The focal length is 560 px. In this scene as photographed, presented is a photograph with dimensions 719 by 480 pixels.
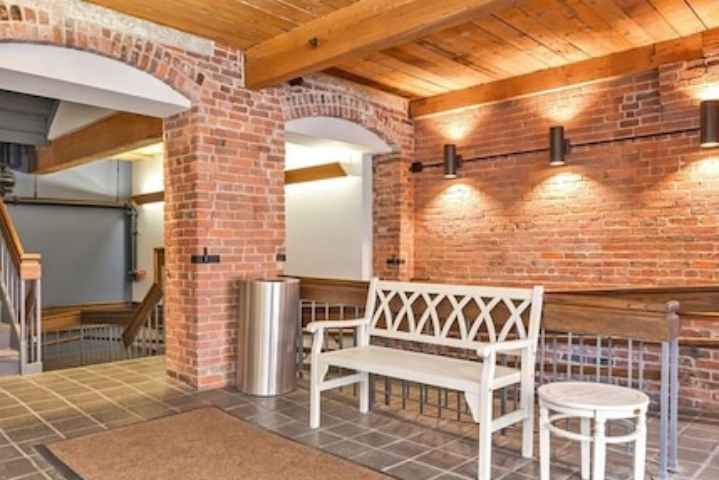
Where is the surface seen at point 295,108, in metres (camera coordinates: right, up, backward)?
(-0.60, 1.23, -5.32)

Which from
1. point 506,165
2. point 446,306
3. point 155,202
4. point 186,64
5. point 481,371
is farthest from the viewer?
point 155,202

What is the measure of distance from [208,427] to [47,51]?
110 inches

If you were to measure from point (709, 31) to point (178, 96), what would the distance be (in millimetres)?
4222

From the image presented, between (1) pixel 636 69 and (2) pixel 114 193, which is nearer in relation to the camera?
(1) pixel 636 69

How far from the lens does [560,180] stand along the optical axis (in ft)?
17.6

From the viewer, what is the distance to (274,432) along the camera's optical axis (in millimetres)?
3485

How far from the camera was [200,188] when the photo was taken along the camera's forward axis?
4.56 meters

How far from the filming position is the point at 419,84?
19.4 ft

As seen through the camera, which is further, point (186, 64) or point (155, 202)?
point (155, 202)

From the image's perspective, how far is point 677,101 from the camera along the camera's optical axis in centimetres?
468

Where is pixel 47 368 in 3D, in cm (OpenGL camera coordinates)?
(-476, -197, -840)

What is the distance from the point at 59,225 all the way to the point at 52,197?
534 mm

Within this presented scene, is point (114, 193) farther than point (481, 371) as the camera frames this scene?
Yes

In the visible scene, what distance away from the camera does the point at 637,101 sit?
4936 mm

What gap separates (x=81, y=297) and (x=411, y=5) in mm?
9242

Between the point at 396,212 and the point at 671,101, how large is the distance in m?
2.92

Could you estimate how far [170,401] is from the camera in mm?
4150

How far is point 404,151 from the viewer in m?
6.50

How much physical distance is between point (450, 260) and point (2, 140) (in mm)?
6810

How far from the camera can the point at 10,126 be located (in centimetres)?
828

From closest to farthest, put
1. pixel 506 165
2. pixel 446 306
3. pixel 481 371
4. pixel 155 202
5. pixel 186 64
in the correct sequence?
pixel 481 371 → pixel 446 306 → pixel 186 64 → pixel 506 165 → pixel 155 202

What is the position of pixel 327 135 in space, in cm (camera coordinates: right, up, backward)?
(-33, 108, -589)
